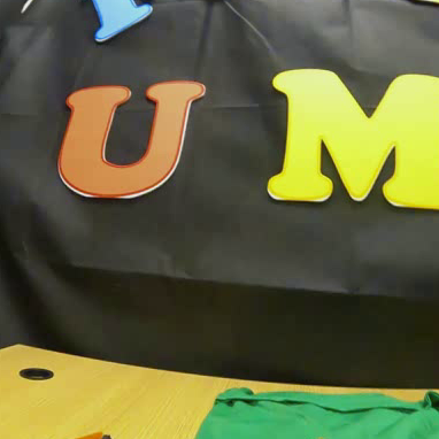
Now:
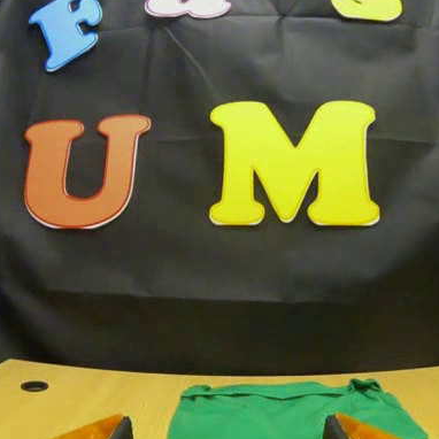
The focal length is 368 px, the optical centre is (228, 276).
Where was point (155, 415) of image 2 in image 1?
[179, 420]
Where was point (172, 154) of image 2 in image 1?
[228, 122]
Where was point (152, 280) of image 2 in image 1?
[194, 261]
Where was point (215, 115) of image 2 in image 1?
[279, 81]
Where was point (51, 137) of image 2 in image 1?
[94, 102]
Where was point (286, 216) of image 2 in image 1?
[358, 193]
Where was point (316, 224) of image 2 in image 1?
[392, 205]
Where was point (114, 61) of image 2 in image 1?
[168, 31]
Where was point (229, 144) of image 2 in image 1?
[293, 111]
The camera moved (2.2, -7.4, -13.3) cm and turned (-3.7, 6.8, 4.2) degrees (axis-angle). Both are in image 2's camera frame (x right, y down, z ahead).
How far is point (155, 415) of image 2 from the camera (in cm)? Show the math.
Match in image 1: (179, 420)
Lens distortion: too large to triangulate
Estimated depth ≈ 53.4 cm
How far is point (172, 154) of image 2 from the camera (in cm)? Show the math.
Match in image 1: (228, 122)
Lens distortion: too large to triangulate
Estimated depth ≈ 75.1 cm
